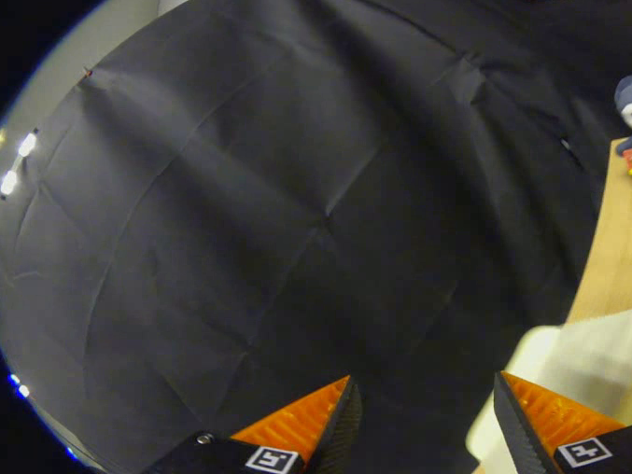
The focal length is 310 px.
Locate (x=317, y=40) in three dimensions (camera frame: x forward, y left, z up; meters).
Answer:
(0.642, 0.052, 0.572)

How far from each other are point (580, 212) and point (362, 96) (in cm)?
74.0

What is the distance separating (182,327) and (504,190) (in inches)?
35.03

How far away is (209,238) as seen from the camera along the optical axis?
0.63 meters

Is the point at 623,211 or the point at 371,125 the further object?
the point at 371,125

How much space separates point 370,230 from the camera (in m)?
0.67

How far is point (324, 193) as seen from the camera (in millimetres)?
659

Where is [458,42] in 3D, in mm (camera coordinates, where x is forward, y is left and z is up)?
(572, -298, 585)

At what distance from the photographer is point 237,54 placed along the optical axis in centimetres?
62.6

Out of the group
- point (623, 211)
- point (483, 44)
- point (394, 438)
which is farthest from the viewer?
point (394, 438)

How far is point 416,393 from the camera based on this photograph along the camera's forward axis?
0.67 m

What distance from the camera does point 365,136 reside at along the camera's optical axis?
66.3cm

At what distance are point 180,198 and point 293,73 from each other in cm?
40.7

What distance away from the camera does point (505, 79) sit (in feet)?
1.87

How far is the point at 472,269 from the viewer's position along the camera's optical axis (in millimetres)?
716

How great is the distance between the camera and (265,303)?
63.9 centimetres

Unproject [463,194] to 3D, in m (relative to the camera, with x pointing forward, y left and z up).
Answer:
(0.722, -0.374, 0.133)

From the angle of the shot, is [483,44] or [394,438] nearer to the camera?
[483,44]

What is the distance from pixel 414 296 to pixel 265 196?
1.398 ft

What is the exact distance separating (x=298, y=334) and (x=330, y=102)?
59.8 centimetres

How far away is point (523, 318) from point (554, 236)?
316 millimetres

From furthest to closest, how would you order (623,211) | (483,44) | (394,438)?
1. (394,438)
2. (483,44)
3. (623,211)
